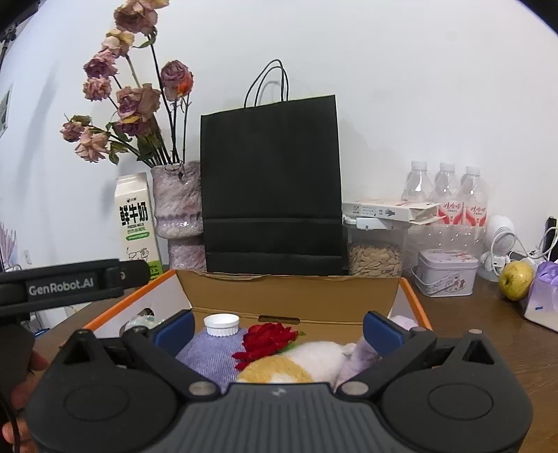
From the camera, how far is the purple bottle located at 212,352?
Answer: 24.7 cm.
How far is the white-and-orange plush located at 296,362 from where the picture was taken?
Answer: 19.5 cm.
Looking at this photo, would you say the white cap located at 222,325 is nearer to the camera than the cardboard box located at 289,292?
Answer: Yes.
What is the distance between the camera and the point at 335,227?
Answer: 41.0 cm.
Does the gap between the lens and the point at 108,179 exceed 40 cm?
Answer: Yes.
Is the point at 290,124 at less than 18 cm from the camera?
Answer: No.
